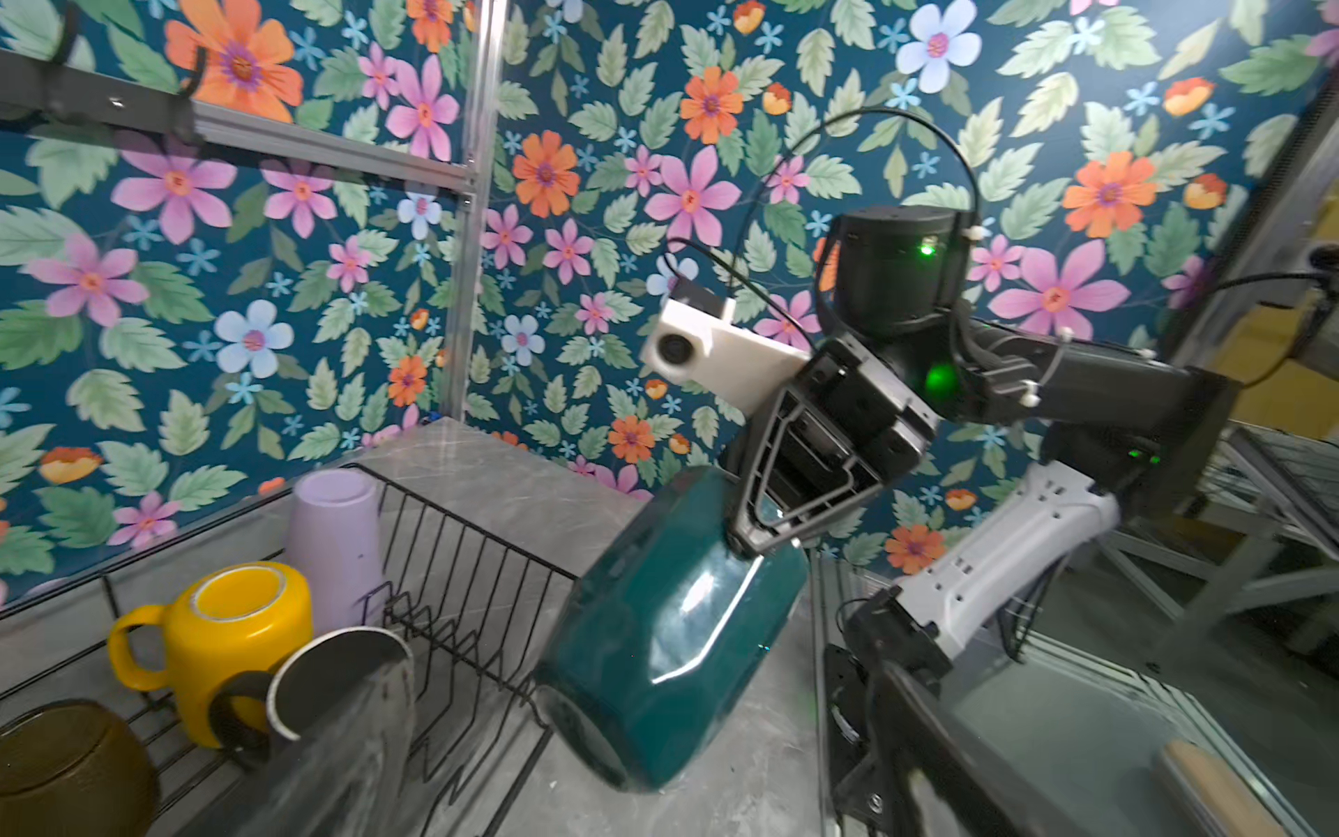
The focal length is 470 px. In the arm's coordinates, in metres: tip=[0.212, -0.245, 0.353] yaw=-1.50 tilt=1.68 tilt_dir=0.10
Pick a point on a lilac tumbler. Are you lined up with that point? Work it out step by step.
Lilac tumbler: pixel (332, 550)
Going straight down, the gripper lands: below the image
Gap right in the image ≈ -0.218 m
Gap up in the image ≈ 0.265 m
Image right, in the arm's axes = (cos(yaw), sin(yaw)) = (cos(-1.50), sin(-1.50)) = (0.071, -0.997)
Image up, in the arm's axes = (-sin(yaw), cos(yaw)) = (0.997, 0.071)
Move = gap right × image right + gap up × image up = -0.218 × (0.071, -0.997) + 0.265 × (0.997, 0.071) = (0.249, 0.236) m
New position = tip + move = (0.212, -0.245) + (0.249, 0.236) = (0.461, -0.009) m
Length of the move = √(0.249² + 0.236²) = 0.343 m
Lined up (within 0.02 m)? 0.343 ≥ 0.02, so no
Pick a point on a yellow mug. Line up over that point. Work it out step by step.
Yellow mug: pixel (234, 626)
Going straight down, the gripper lands: below the image
Gap right in the image ≈ -0.230 m
Gap up in the image ≈ 0.179 m
Image right, in the arm's axes = (cos(yaw), sin(yaw)) = (cos(-1.50), sin(-1.50)) = (0.071, -0.997)
Image up, in the arm's axes = (-sin(yaw), cos(yaw)) = (0.997, 0.071)
Move = gap right × image right + gap up × image up = -0.230 × (0.071, -0.997) + 0.179 × (0.997, 0.071) = (0.162, 0.242) m
New position = tip + move = (0.212, -0.245) + (0.162, 0.242) = (0.374, -0.003) m
Length of the move = √(0.162² + 0.242²) = 0.291 m
Lined up already (within 0.02 m)? 0.291 ≥ 0.02, so no
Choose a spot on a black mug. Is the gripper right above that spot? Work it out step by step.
Black mug: pixel (341, 658)
Going straight down, the gripper lands: below the image
Gap right in the image ≈ -0.158 m
Gap up in the image ≈ 0.173 m
Image right, in the arm's axes = (cos(yaw), sin(yaw)) = (cos(-1.50), sin(-1.50)) = (0.071, -0.997)
Image up, in the arm's axes = (-sin(yaw), cos(yaw)) = (0.997, 0.071)
Move = gap right × image right + gap up × image up = -0.158 × (0.071, -0.997) + 0.173 × (0.997, 0.071) = (0.161, 0.170) m
New position = tip + move = (0.212, -0.245) + (0.161, 0.170) = (0.373, -0.075) m
Length of the move = √(0.161² + 0.170²) = 0.234 m
Lined up (within 0.02 m)? 0.234 ≥ 0.02, so no
